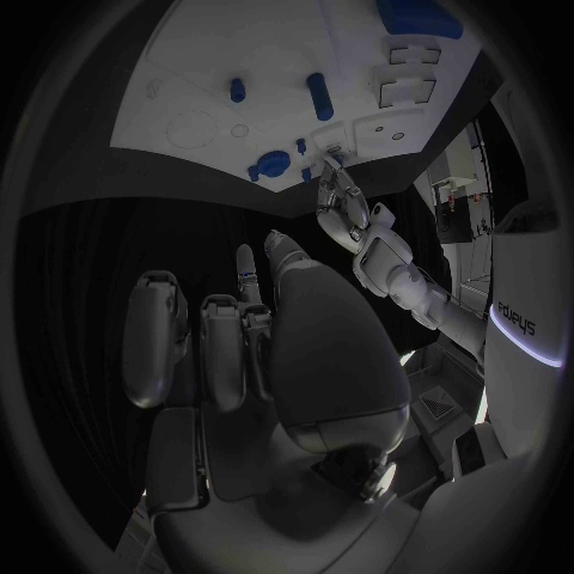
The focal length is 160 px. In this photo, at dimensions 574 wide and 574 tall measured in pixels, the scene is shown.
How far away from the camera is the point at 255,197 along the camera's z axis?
443 millimetres

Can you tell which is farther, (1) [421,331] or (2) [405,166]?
(1) [421,331]

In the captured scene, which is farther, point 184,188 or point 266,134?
point 184,188

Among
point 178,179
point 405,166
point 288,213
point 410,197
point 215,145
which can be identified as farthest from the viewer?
point 410,197

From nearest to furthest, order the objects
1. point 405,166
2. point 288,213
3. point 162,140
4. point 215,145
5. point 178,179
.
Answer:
point 162,140
point 215,145
point 178,179
point 405,166
point 288,213

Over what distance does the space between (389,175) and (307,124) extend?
0.364 m

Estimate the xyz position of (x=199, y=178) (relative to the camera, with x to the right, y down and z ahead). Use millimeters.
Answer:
(-160, -164, 252)

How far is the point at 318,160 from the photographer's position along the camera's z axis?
11.49 inches

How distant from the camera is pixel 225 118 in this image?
143 mm

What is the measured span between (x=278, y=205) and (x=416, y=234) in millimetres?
1152

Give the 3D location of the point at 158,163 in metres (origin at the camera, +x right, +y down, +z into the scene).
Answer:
(-0.185, -0.146, 0.165)

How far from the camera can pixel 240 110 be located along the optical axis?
4.93 inches

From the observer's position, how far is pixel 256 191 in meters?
0.403

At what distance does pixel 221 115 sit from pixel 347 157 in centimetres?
25.5

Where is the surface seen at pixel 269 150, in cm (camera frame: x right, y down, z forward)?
(-2.3, -18.3, 23.0)

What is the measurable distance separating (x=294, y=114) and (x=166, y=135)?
15.5 centimetres

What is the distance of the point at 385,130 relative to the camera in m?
0.182

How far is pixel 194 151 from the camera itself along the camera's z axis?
17.7cm

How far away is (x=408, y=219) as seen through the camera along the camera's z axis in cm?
98.7

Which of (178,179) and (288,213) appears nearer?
(178,179)

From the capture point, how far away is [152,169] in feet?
0.559

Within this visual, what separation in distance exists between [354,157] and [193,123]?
30.5 centimetres

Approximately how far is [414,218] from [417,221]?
43 mm
